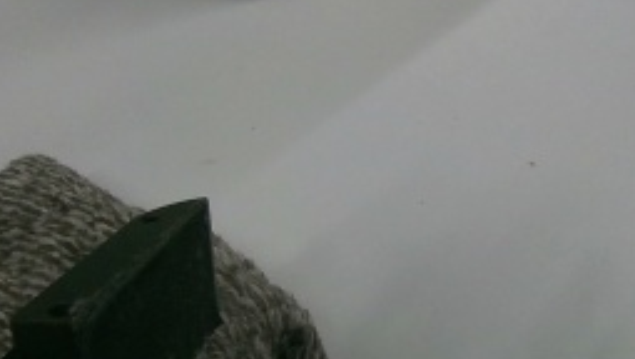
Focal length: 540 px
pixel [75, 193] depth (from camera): 6.3 inches.
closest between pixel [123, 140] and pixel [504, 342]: Pixel [504, 342].
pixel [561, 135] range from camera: 7.7 inches.
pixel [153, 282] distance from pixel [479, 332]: 4.3 inches.
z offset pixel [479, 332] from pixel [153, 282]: 3.0 inches.
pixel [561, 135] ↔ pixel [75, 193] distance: 6.4 inches.
